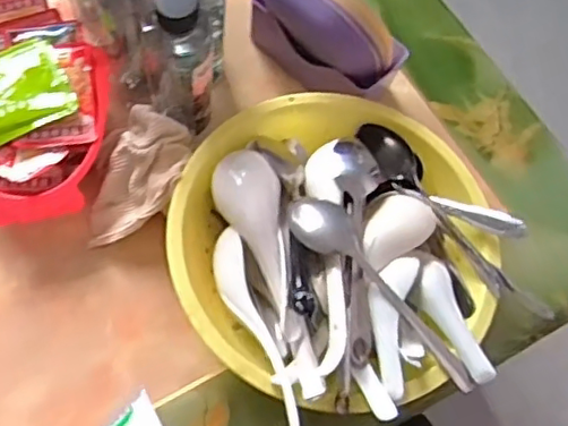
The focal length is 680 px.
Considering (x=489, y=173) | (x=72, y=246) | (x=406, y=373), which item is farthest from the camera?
(x=489, y=173)

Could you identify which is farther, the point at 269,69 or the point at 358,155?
the point at 269,69

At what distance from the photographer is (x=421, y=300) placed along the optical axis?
0.53m

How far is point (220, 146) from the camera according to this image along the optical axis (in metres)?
0.56

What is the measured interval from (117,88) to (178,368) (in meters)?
0.25

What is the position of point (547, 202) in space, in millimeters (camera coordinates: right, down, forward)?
(232, -11, 627)

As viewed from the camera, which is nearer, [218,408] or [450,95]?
[218,408]

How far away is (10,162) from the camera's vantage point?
1.786 ft

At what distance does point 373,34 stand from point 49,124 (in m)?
0.28

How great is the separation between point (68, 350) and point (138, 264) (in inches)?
3.44

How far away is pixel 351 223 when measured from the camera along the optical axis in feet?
1.75

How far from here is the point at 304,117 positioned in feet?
1.92

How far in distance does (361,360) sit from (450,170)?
174 mm

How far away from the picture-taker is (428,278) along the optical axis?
0.53 m

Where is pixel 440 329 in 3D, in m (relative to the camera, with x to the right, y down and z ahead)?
(0.114, 0.084, 0.518)

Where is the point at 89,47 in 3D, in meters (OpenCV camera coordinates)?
(-0.175, -0.150, 0.589)

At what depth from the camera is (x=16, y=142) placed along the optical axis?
546 mm

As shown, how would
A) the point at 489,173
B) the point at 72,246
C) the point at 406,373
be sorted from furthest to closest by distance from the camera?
the point at 489,173
the point at 72,246
the point at 406,373

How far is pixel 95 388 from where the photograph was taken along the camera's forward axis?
53.1 centimetres

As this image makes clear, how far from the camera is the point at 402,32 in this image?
692mm

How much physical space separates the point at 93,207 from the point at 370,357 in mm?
264

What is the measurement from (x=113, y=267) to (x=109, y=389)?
96mm

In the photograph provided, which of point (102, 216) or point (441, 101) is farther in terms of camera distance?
point (441, 101)
